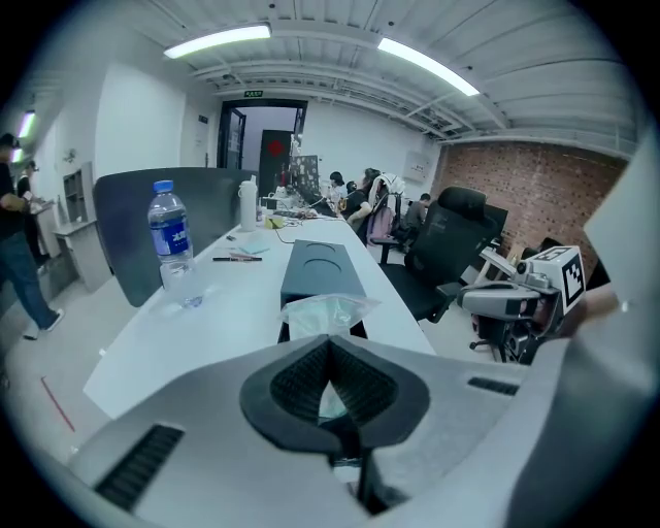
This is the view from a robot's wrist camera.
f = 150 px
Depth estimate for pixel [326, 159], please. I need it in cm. 318.2 cm
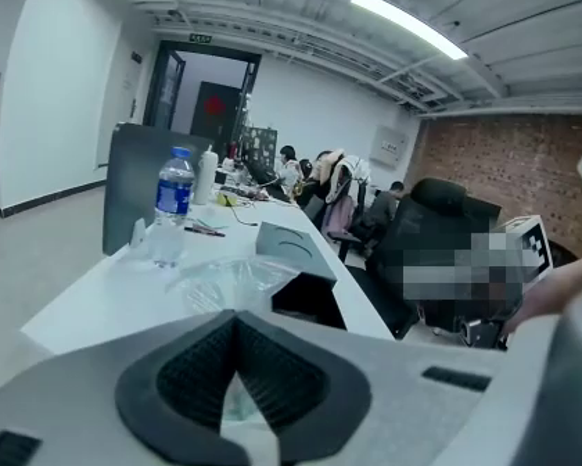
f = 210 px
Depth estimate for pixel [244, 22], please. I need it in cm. 214.9 cm
